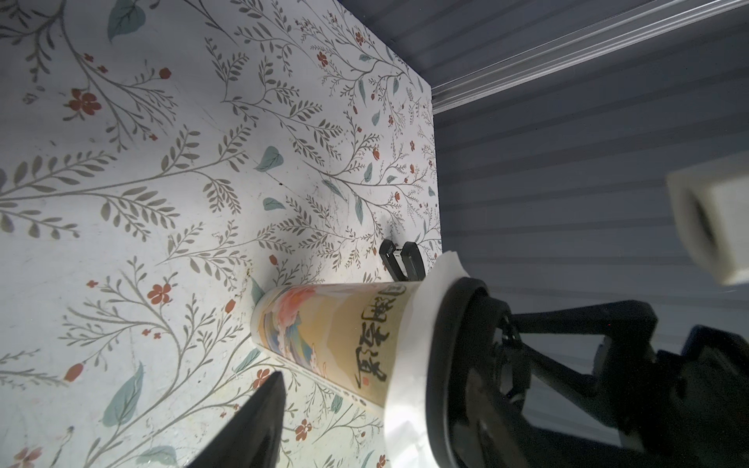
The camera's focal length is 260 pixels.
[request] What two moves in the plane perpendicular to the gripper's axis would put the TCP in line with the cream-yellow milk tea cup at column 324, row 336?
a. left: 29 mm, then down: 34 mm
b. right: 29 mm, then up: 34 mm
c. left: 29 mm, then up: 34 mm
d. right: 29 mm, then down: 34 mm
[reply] a
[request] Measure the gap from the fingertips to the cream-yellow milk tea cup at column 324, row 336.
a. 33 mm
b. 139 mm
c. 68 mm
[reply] c
